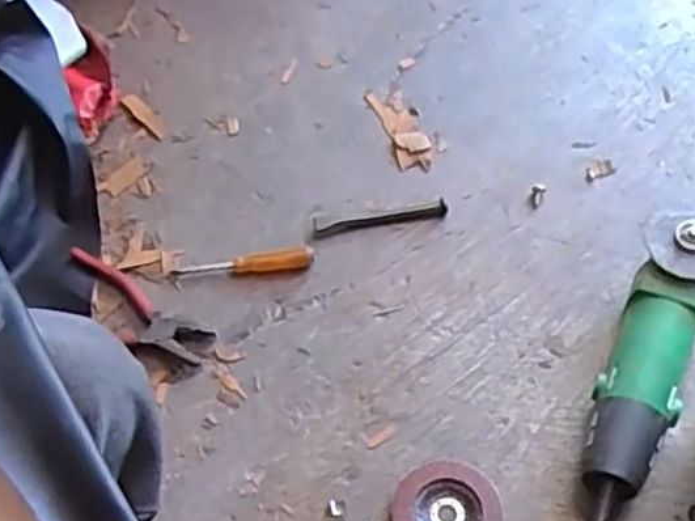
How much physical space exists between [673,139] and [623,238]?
0.154m

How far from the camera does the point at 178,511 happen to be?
2.368ft

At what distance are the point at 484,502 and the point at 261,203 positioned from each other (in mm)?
382

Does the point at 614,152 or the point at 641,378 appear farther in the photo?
the point at 614,152

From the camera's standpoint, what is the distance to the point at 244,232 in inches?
34.48

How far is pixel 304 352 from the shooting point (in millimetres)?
800

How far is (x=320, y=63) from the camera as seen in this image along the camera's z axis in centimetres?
102.3

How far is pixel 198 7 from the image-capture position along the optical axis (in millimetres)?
1083

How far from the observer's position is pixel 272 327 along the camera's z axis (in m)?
0.819

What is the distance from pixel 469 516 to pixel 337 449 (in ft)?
0.422

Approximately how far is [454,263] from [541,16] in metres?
0.385

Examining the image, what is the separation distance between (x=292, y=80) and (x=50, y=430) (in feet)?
2.317

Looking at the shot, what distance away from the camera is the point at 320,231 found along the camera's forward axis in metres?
0.873

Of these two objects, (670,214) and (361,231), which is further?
(361,231)

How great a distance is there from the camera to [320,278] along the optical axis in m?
0.844

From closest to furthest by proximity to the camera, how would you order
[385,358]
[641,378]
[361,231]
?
[641,378] → [385,358] → [361,231]

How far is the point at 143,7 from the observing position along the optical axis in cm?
107.8

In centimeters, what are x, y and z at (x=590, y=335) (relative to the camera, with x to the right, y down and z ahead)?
(22.6, 7.1, 79.5)

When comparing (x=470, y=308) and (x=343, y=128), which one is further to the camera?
(x=343, y=128)

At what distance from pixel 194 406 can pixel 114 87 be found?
0.407 m

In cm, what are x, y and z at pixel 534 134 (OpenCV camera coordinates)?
(20.2, -13.5, 93.8)

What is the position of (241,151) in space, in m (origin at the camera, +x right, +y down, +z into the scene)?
(-0.116, -0.118, 0.943)

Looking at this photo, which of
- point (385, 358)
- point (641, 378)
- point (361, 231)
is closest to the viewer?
point (641, 378)
